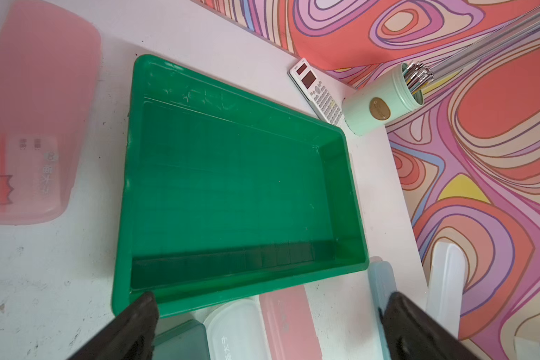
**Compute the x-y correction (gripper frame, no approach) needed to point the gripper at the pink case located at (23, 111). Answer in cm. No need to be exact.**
left by 23 cm; up by 4 cm

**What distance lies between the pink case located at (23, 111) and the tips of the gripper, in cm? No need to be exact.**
28 cm

